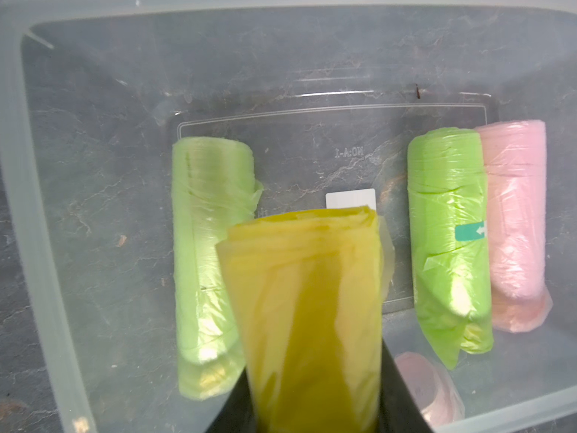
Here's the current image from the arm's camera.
Input: If a sheet slid horizontally across the camera's lens and covered the pale green roll located at (x=205, y=260) before the pink roll located at (x=513, y=222), which side did it come in from, left or right?
A: right B: left
Output: B
Input: With columns numbered from the left edge, is the column shift that would bring the brighter green roll located at (x=448, y=241) to the centre negative or positive?
A: positive B: negative
Output: B
Input: Suppose the pink roll located at (x=513, y=222) got nudged directly away from the pale green roll located at (x=205, y=260). Would it move to the right or left in the image?
A: right B: left
Output: A
